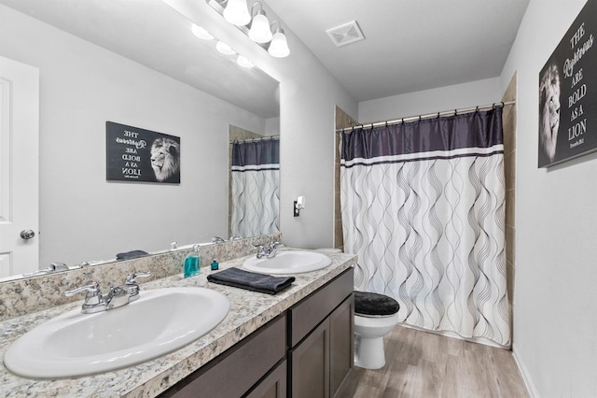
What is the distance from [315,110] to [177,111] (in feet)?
4.51

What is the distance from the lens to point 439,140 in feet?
7.63

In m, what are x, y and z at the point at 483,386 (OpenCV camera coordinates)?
(1.16, 1.17, 1.69)

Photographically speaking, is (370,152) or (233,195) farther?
(370,152)

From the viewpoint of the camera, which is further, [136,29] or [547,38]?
[547,38]

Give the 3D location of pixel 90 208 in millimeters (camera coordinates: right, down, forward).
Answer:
(-720, 34, 934)

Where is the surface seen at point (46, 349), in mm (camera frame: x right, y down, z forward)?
(-570, 340, 611)

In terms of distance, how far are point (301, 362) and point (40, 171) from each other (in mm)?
1118

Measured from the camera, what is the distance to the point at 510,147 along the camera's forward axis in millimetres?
2137

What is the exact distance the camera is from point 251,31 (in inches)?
59.3

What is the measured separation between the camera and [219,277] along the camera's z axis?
1.10 meters

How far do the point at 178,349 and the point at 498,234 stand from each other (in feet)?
7.68

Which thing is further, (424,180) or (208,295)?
(424,180)

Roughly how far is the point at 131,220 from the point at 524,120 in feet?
7.62

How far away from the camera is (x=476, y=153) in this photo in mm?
2188

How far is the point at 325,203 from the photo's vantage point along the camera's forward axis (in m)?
2.52

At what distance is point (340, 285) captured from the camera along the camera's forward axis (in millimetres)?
1479

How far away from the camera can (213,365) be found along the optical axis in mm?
672

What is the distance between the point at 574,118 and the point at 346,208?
5.93ft

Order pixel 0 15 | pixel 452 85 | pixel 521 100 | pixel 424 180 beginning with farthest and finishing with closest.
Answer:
1. pixel 452 85
2. pixel 424 180
3. pixel 521 100
4. pixel 0 15

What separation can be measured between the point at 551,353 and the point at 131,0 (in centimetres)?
240

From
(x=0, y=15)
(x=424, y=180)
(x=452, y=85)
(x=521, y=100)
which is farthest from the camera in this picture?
(x=452, y=85)

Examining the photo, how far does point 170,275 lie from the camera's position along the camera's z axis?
1.18 m
